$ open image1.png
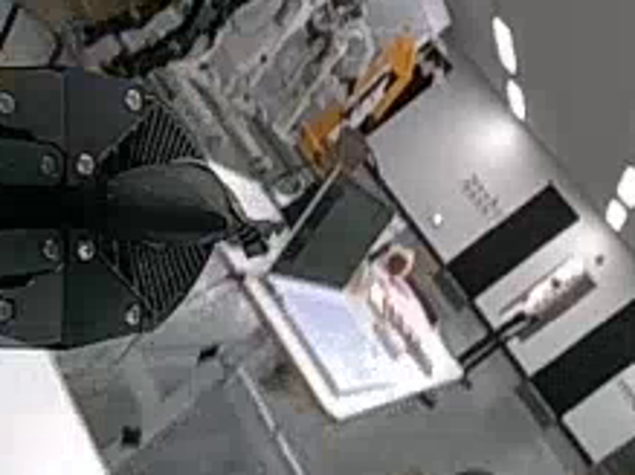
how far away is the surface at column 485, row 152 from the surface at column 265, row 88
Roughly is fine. Best guess: 16 ft.
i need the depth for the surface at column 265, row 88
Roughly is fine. Around 19 ft.
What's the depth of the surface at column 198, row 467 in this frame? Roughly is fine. It's roughly 6 ft from the lens.
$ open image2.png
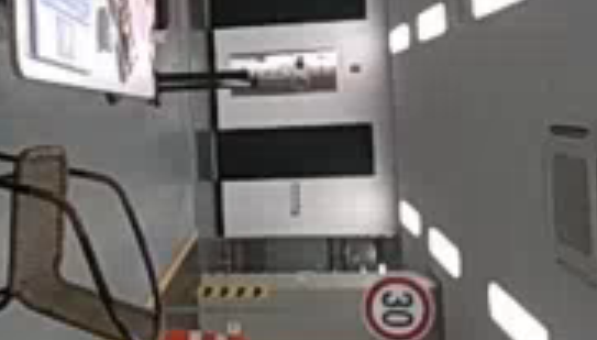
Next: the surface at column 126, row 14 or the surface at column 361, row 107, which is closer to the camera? the surface at column 126, row 14
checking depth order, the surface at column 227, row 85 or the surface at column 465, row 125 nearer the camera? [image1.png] The surface at column 227, row 85 is closer.
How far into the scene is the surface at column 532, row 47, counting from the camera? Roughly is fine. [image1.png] Roughly 22 ft.
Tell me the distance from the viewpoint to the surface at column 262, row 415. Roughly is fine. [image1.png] That's 7 ft.
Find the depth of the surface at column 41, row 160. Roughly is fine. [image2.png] Approximately 6 ft.
